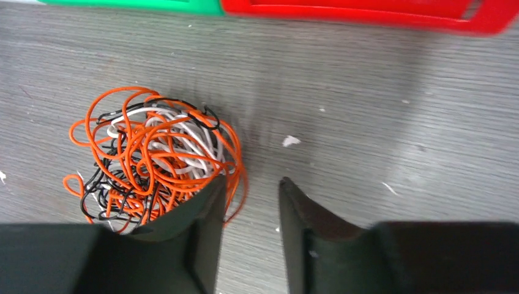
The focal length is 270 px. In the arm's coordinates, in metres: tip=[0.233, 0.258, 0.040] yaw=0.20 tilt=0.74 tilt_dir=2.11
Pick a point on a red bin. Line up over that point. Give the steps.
Red bin: at (420, 18)
Spot straight below the gripper: (264, 170)
Offset right in the image ≈ 0.080 m
Offset up in the image ≈ 0.084 m
Image right, in the arm's axes = (cos(yaw), sin(yaw)) = (cos(0.20), sin(0.20)) = (0.980, 0.199)
Image up, in the arm's axes = (-sin(yaw), cos(yaw)) = (-0.199, 0.980)
Move = offset right × image right + offset up × image up = 0.080 × (0.980, 0.199) + 0.084 × (-0.199, 0.980) = (0.062, 0.098) m
Goal = tip + move = (0.233, 0.258) + (0.062, 0.098) = (0.295, 0.356) m
Length of the move = √(0.062² + 0.098²) = 0.116 m
Lined up already (within 0.02 m)? 0.116 ≥ 0.02, so no
